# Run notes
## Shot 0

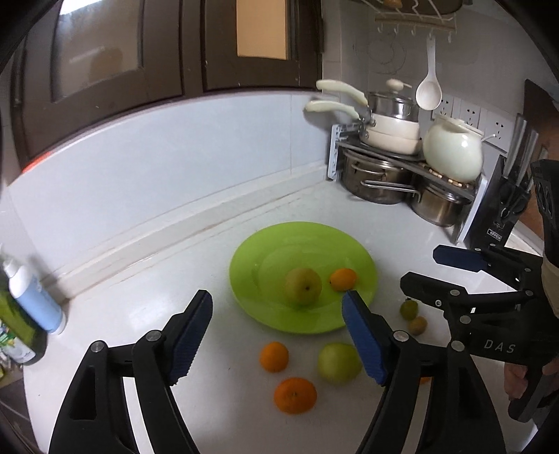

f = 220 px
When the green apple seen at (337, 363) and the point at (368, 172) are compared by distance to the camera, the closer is the green apple seen at (337, 363).
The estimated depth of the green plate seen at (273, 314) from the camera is 25.5 cm.
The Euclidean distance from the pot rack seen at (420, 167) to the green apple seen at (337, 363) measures 43.7 cm.
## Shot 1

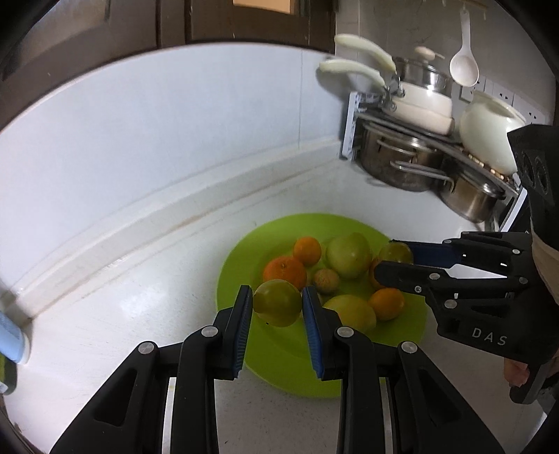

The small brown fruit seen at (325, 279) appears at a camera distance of 20.3 cm.
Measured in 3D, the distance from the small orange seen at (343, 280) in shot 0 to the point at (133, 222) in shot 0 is 36.0 cm.
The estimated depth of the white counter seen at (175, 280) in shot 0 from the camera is 31.7 cm.
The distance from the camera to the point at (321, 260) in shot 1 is 24.4 cm.
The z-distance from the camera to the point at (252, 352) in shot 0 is 22.9 cm.
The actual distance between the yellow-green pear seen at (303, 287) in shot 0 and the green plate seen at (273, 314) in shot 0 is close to 5.2 cm.
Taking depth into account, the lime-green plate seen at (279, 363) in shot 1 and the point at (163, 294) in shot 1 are 14.9 cm apart.
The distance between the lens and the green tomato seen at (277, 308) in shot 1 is 11.3 cm.
